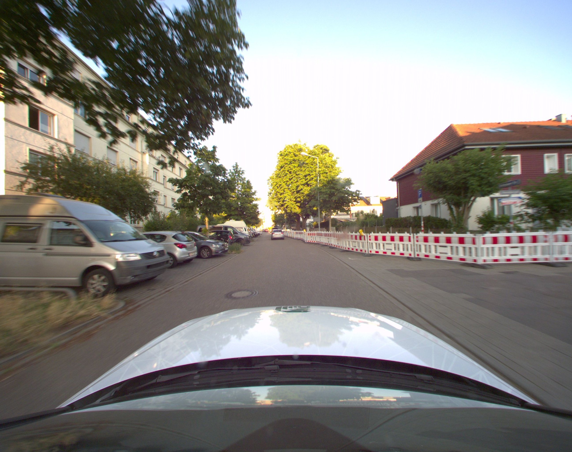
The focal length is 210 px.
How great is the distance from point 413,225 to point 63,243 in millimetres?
18724

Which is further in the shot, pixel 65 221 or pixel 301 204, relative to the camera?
pixel 301 204

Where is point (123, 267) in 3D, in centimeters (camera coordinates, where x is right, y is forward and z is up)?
(-396, 509, -101)

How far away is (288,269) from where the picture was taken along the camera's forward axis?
7.33 m

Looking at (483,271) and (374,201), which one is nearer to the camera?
(483,271)

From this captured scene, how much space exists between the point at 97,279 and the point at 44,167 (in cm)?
1184

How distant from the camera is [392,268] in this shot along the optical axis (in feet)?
23.5

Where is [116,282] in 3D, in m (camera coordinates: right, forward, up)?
(-4.12, 5.08, -1.36)

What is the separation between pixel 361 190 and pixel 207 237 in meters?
14.8

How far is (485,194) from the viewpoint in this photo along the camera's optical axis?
37.1 ft

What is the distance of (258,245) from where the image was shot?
61.0 ft

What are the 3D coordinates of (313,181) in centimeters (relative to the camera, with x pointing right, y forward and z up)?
(333, 3102, 614)

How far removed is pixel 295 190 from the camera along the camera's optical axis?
3469cm

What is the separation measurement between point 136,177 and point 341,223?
25918 millimetres

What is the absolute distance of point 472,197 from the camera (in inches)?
443

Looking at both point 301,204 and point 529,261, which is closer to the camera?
point 529,261

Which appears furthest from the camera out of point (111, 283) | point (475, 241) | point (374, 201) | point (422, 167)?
point (374, 201)

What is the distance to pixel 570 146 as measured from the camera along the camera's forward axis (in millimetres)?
13208

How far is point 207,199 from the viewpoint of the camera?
13.7 meters

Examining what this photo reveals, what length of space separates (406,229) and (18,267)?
20.1m

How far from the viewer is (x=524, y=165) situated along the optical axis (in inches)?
519

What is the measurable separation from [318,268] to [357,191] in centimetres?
1491

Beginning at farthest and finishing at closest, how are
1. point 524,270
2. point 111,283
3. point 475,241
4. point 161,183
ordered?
1. point 161,183
2. point 475,241
3. point 524,270
4. point 111,283
